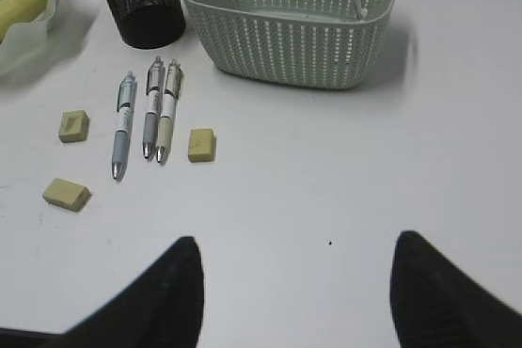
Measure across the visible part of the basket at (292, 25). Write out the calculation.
Physical size: about 18.0 cm
Opposite edges: (195, 28), (385, 28)
Size in pixels = 385 - 195 = 190 px
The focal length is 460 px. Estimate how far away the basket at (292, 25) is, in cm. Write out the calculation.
Distance = focal length * physical size / size in pixels = 460 * 18.0 / 190 = 43.6 cm
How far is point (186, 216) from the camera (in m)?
0.39
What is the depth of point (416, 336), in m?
0.10
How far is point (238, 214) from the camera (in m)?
0.38
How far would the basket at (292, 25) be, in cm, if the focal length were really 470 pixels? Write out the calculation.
Distance = focal length * physical size / size in pixels = 470 * 18.0 / 190 = 44.5 cm
